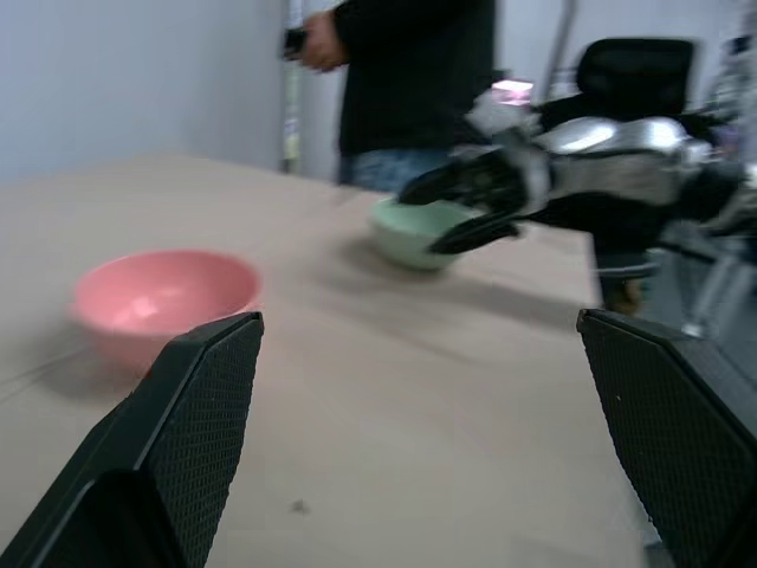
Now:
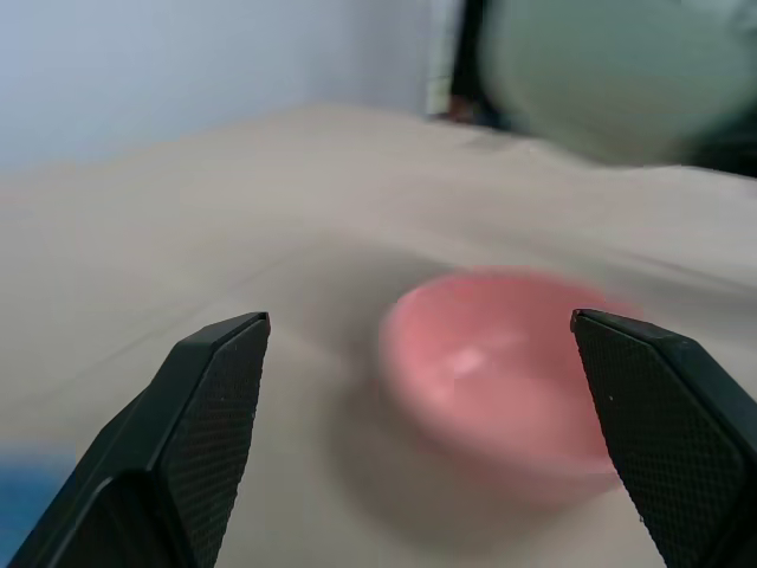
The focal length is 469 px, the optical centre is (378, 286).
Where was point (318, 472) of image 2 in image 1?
hidden
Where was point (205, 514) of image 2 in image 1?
on the gripper
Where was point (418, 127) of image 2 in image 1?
[273, 177]
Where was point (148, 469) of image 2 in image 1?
on the gripper
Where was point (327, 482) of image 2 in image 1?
hidden
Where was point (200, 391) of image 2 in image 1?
on the gripper
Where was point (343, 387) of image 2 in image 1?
hidden
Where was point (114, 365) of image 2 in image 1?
out of view
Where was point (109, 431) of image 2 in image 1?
on the gripper
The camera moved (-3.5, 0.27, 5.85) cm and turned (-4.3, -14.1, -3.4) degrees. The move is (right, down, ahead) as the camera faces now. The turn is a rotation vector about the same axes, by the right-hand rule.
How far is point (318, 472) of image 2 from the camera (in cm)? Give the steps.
In image 1: hidden, so can't triangulate
Depth ≈ 21.5 cm
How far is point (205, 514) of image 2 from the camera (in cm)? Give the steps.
In image 1: it moves with the camera, so can't triangulate
Depth ≈ 6.7 cm
